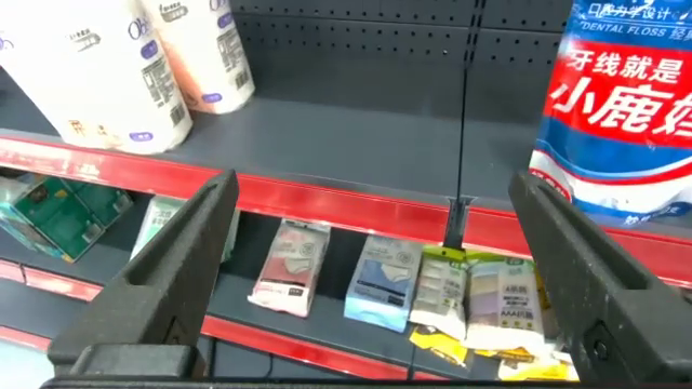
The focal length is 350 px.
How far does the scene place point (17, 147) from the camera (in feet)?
1.479

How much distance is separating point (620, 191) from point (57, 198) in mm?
932

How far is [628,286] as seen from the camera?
81 millimetres

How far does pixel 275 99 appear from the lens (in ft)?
1.560

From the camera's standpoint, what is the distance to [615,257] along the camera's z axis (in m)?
0.085

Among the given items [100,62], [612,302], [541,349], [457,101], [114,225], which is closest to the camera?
[612,302]

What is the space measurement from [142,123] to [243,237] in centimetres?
50.7

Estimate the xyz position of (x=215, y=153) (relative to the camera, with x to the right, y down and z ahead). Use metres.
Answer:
(-0.136, -0.041, 0.386)

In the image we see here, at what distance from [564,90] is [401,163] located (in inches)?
6.03

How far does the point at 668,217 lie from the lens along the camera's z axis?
0.955 feet

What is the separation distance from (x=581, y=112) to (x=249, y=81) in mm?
374

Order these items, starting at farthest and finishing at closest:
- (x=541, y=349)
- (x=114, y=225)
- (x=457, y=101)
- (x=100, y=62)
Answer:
(x=114, y=225) > (x=541, y=349) > (x=457, y=101) > (x=100, y=62)

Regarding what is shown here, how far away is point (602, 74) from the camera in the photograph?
0.238m

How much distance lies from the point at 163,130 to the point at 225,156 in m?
0.071

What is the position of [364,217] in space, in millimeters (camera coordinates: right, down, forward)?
(21, 24, 343)

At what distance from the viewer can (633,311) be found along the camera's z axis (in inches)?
2.84

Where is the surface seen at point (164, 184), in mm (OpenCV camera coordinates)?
(-196, -9, 396)

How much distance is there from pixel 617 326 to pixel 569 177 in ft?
0.825

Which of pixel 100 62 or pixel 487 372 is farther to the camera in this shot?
pixel 487 372

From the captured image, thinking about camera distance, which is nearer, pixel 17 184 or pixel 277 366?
pixel 17 184

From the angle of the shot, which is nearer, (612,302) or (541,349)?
(612,302)

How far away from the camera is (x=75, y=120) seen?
1.246ft

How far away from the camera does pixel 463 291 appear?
27.54 inches
